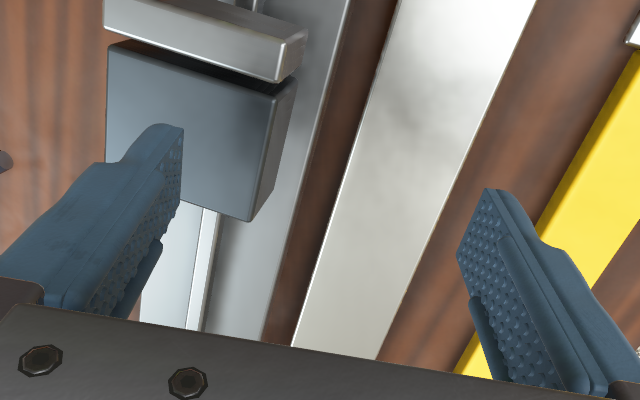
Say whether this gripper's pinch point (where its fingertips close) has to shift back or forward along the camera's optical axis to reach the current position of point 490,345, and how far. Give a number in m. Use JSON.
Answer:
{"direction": "back", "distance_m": 0.031}

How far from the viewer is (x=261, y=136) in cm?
15.7

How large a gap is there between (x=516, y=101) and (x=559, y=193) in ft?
0.15

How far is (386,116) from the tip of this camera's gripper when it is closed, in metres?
0.07

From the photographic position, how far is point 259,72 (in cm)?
14.5

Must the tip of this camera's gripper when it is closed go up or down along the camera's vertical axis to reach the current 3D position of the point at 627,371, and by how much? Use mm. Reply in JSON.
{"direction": "down", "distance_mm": 34}

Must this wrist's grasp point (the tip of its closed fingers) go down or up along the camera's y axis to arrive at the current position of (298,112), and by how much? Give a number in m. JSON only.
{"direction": "up", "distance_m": 0.037}

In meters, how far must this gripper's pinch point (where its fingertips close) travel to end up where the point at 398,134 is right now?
0.07

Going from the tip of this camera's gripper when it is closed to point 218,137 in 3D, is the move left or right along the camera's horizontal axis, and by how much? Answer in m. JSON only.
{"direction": "left", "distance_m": 0.037}

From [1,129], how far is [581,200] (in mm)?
305

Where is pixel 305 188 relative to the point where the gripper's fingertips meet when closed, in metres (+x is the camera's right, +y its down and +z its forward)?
(-0.010, -0.004, 0.093)

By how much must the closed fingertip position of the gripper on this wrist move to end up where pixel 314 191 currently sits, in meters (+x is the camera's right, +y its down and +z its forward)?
(-0.006, -0.003, 0.093)

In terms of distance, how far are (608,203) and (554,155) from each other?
0.03 meters

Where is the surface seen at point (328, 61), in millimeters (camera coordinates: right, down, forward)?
(3, -57, 193)

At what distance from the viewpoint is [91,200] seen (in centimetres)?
10.2

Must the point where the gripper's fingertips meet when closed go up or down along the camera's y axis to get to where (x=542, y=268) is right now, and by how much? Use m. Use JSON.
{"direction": "down", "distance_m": 0.018}

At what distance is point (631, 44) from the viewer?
0.18 m

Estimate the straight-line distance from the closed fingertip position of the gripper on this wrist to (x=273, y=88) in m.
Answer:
0.04

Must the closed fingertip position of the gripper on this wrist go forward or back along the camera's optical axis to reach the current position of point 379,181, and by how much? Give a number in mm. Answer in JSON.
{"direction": "forward", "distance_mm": 67}

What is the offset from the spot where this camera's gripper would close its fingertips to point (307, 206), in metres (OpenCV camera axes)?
(-0.010, 0.005, 0.098)
